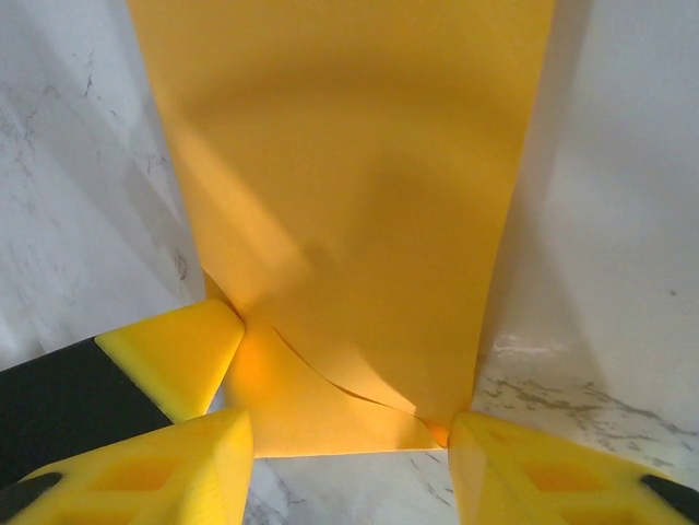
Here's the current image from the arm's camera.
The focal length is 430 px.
[request] For this image, determine the depth of the surface at (x=24, y=149). Roughly is fine.
[reply] about 23 cm
[request] Estimate the distance from the camera to the surface at (x=427, y=463). Roughly is fine.
[reply] about 11 cm
[request] If I'm looking through this camera, how far away is the surface at (x=181, y=455)? Roughly is fine.
[reply] about 7 cm
[request] Can you tell me whether the surface at (x=284, y=263) or the surface at (x=501, y=342) is closer to the camera?
[reply] the surface at (x=501, y=342)
[request] Camera distance of the surface at (x=409, y=386)? Roughly is fine.
[reply] about 10 cm
[request] Give me the range from the camera to the surface at (x=356, y=248). Roughly is fine.
[reply] about 9 cm
[request] Please give distance of the surface at (x=409, y=386) from the surface at (x=284, y=263). Roughly is fine.
[reply] about 4 cm
